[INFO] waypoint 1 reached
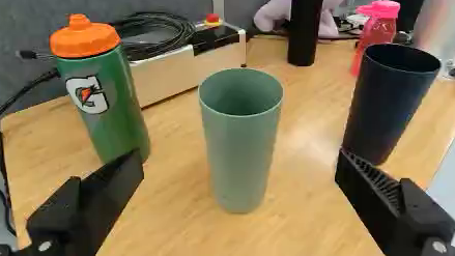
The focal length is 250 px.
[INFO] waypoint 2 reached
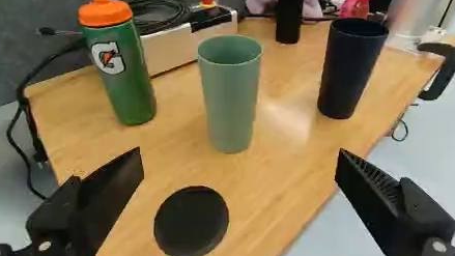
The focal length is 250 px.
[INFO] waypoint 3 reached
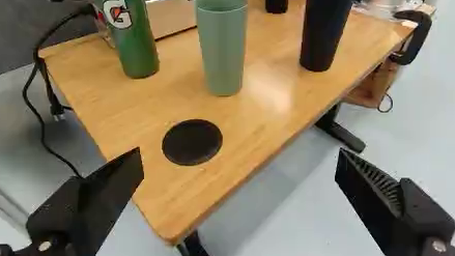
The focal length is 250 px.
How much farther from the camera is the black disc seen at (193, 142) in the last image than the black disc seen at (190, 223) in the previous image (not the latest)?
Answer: 7.5 centimetres.
